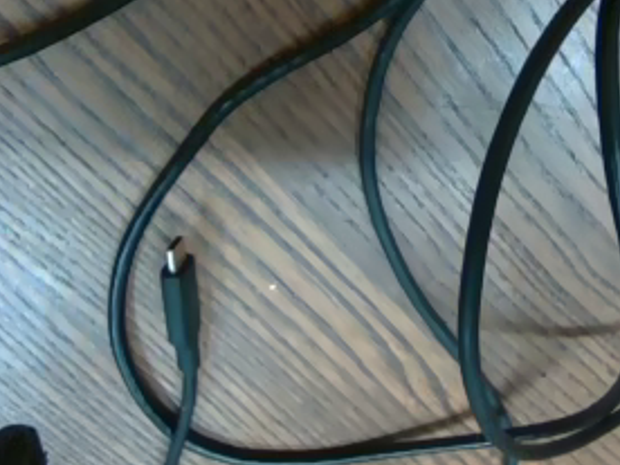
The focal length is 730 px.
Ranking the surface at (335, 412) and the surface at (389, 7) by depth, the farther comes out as the surface at (335, 412).
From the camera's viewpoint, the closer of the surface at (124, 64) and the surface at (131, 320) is the surface at (124, 64).
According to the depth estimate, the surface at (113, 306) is 21 cm from the camera.
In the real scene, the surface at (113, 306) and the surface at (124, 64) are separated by 7 cm, point to point.
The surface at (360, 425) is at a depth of 24 cm.
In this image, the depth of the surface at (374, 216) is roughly 20 cm.
